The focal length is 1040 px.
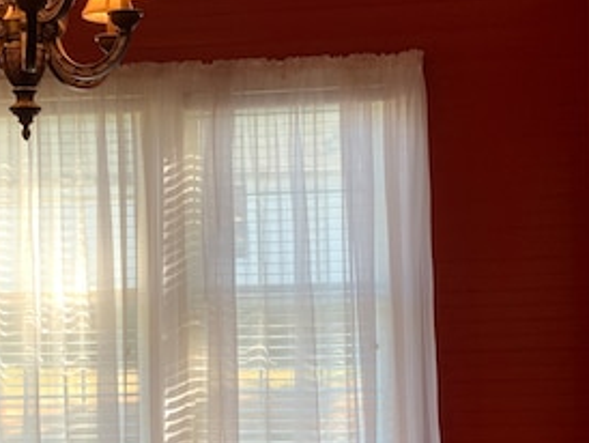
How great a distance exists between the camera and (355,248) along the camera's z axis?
14.6 ft

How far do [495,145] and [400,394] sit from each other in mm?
1157

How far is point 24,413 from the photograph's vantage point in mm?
4411

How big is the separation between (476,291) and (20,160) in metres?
2.07

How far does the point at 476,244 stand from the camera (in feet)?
15.1

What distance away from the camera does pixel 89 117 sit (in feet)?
14.8

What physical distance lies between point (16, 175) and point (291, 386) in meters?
1.51

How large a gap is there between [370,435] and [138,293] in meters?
1.16

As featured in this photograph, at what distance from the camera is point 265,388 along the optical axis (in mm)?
4441

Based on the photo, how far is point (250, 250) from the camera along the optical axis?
14.7 feet

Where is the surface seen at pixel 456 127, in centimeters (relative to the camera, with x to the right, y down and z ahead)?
(70, -40, 460)

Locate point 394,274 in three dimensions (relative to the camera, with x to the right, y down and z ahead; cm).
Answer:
(42, 23, 446)

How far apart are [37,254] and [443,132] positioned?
1845 millimetres

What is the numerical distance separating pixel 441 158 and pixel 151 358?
1530 mm

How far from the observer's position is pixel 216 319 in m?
4.43

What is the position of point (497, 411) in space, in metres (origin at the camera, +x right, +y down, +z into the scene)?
(0.88, 0.83, 4.56)

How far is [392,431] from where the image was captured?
4.43 m

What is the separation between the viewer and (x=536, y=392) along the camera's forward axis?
4568 mm
